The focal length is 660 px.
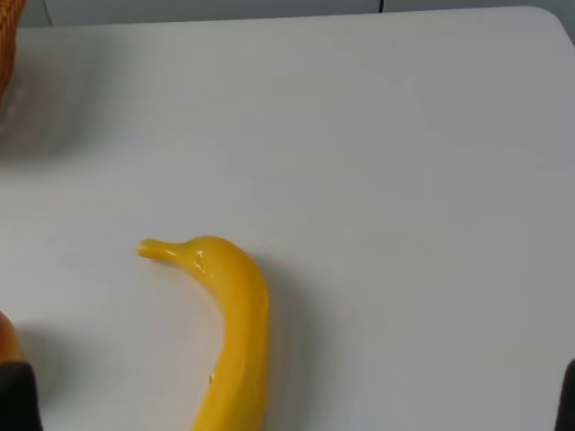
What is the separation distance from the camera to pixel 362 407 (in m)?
0.381

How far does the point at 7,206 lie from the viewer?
0.490 metres

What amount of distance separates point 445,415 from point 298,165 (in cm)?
21.7

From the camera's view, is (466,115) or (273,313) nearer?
(273,313)

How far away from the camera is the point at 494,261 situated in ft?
1.464

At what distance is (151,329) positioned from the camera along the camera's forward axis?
41.8cm

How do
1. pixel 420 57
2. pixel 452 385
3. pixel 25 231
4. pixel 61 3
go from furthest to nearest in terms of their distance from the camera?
pixel 61 3
pixel 420 57
pixel 25 231
pixel 452 385

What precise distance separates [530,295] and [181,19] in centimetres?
48.8

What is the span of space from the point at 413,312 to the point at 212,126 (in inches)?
9.03

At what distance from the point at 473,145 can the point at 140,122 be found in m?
0.269

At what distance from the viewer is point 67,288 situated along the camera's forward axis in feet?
1.442

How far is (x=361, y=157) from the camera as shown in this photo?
0.515 m

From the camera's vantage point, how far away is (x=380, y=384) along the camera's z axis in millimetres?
390

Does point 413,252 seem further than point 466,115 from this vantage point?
No

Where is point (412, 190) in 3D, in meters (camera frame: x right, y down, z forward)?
(0.092, -0.018, 0.490)

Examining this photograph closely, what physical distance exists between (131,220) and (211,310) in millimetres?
101

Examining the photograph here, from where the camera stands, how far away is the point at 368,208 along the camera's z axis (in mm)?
480

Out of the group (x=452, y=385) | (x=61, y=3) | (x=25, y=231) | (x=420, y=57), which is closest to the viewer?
(x=452, y=385)

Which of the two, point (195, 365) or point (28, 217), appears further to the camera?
point (28, 217)

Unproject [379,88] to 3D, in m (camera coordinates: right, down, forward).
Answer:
(0.079, -0.108, 0.569)

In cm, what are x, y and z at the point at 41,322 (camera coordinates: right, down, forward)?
(-15.8, 6.9, 42.3)

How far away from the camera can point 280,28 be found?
2.074 feet

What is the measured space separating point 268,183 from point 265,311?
139 mm
